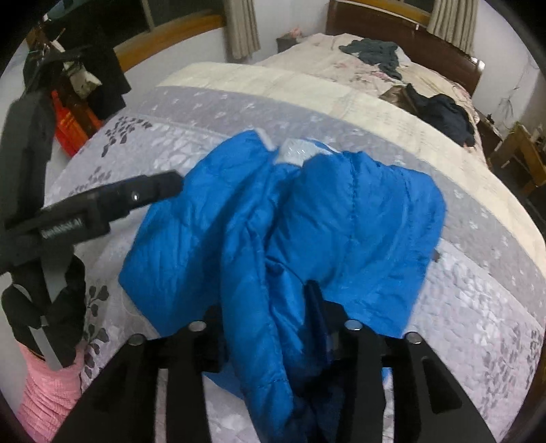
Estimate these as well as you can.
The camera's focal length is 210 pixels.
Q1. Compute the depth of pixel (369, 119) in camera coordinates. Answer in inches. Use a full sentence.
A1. As far as I can tell, pixel (369, 119) is 14.3 in from the camera.

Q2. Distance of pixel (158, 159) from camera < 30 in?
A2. yes

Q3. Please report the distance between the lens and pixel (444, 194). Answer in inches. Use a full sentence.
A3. The camera is separated from pixel (444, 194) by 11.1 in.

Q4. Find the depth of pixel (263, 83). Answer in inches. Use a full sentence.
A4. In this image, the depth of pixel (263, 83) is roughly 17.2 in.

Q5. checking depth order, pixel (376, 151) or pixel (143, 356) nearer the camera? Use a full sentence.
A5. For pixel (376, 151) versus pixel (143, 356), closer to the camera is pixel (143, 356).

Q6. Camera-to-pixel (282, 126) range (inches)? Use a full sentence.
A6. In camera coordinates, pixel (282, 126) has a depth of 13.7 in.

